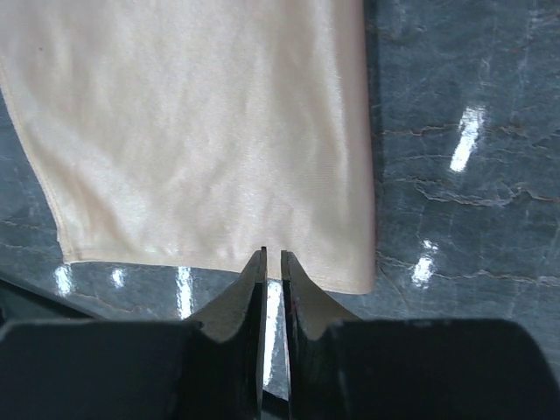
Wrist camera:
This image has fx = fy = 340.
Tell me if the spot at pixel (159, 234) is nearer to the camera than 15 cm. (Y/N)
N
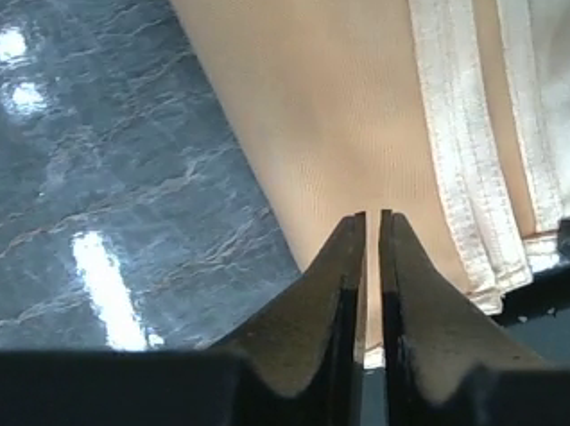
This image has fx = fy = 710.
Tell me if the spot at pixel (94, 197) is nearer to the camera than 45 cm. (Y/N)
Y
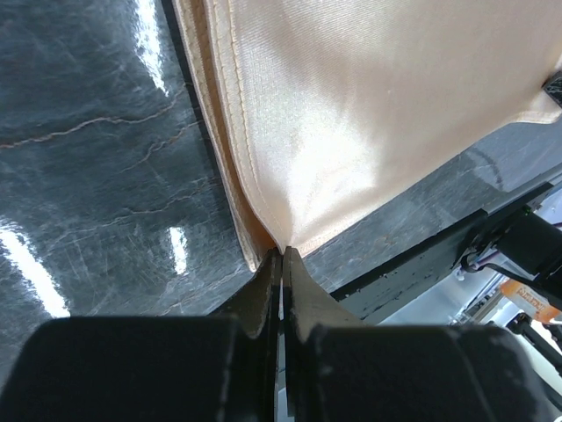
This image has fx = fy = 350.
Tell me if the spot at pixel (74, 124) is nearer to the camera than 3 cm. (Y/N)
N
